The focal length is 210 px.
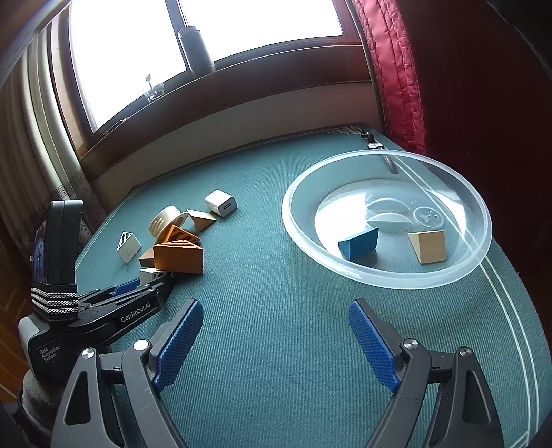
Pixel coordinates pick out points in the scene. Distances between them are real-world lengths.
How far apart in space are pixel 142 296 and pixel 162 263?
0.080 m

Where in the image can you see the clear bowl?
(390, 279)

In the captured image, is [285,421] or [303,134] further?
[303,134]

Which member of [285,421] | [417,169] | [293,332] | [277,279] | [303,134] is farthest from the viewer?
[303,134]

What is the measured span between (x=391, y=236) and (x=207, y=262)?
0.199 m

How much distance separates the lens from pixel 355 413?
3.72 inches

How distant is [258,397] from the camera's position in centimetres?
11.8

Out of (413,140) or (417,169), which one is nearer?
(417,169)

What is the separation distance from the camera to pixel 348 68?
0.384 metres

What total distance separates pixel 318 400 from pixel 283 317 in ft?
0.237

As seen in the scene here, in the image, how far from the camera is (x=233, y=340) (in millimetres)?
157

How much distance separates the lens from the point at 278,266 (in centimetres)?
20.3

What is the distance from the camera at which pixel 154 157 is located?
0.547 m

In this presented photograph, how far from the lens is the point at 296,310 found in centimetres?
16.4

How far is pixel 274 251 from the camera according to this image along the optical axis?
0.721ft

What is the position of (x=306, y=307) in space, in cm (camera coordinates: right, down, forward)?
(2.3, 5.2, 16.3)

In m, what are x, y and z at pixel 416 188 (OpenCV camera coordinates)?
(0.185, -0.072, 0.234)

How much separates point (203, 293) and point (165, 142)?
21.19 inches
